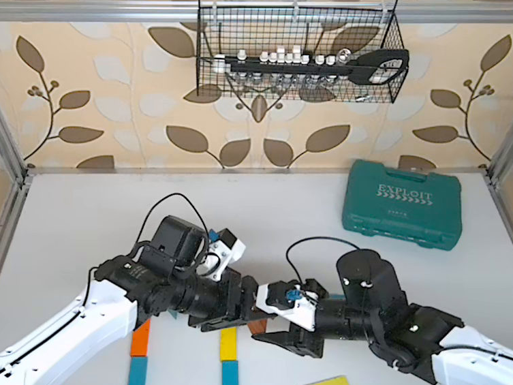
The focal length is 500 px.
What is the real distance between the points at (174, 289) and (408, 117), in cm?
76.7
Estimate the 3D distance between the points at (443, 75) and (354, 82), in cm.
26.8
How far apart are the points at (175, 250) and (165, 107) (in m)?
0.566
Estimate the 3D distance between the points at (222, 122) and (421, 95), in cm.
44.0
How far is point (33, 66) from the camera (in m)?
1.049
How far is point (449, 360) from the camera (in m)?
0.553
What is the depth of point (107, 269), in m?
0.600
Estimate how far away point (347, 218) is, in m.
1.091
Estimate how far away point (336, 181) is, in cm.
120.5
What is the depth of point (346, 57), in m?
0.812
